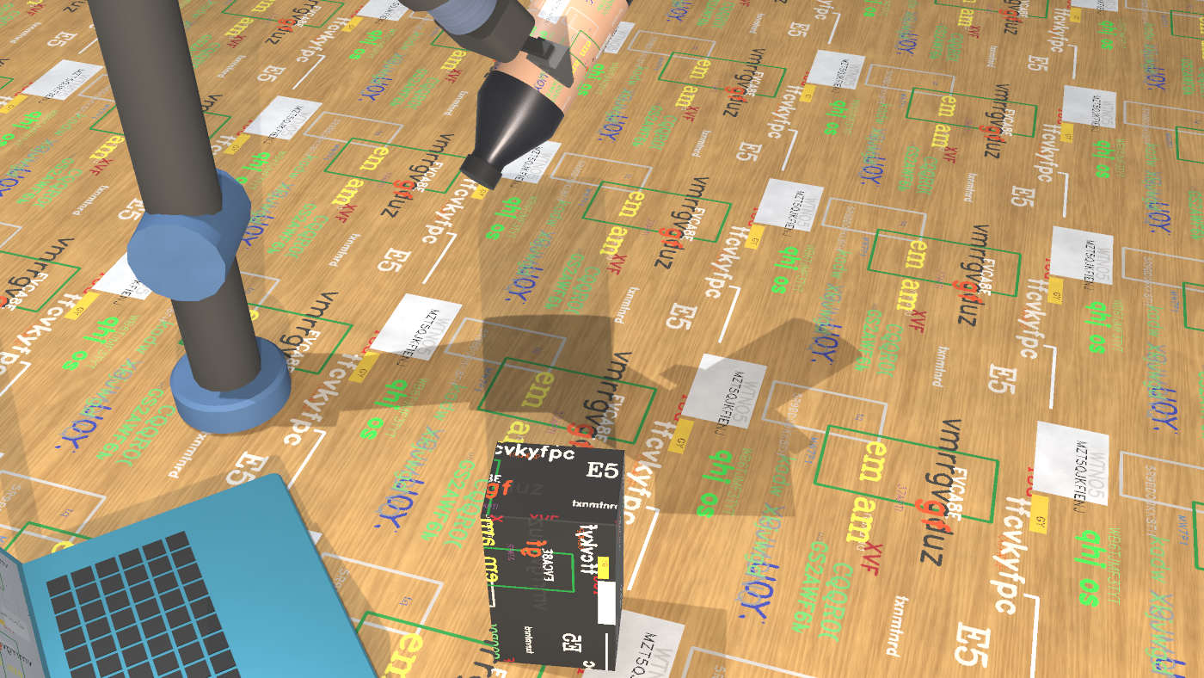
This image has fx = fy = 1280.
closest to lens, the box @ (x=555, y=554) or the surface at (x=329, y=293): The box @ (x=555, y=554)
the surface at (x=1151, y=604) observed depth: 101.9 centimetres
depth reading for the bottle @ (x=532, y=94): 93.3 centimetres
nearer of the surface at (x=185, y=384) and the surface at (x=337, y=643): The surface at (x=337, y=643)
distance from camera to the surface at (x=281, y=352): 120.0 centimetres
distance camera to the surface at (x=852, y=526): 108.0 centimetres
